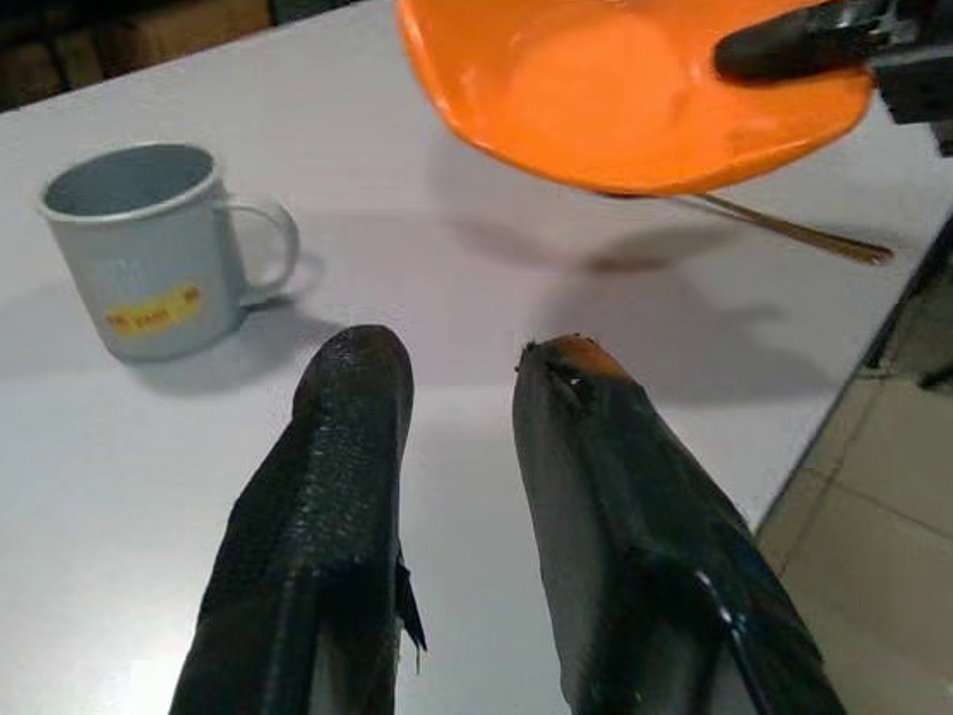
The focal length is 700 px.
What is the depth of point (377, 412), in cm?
7.2
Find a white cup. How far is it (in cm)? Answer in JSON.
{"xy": [139, 213], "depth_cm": 28.2}
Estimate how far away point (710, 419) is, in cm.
29.7
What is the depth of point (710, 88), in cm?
31.0
